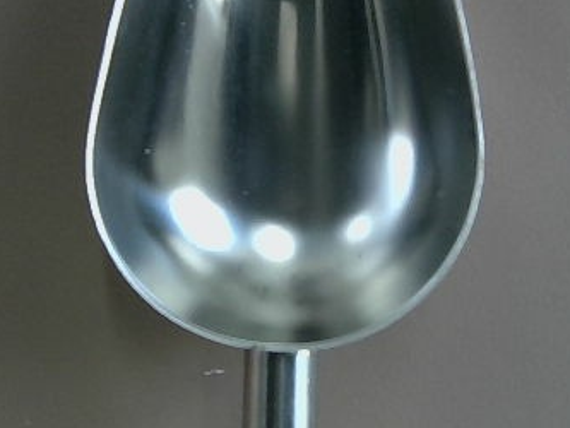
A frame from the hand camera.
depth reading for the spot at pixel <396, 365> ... 246 mm
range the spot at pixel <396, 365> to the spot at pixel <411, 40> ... 99 mm
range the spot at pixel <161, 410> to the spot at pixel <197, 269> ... 54 mm
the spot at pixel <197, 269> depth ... 225 mm
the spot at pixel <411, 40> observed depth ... 221 mm
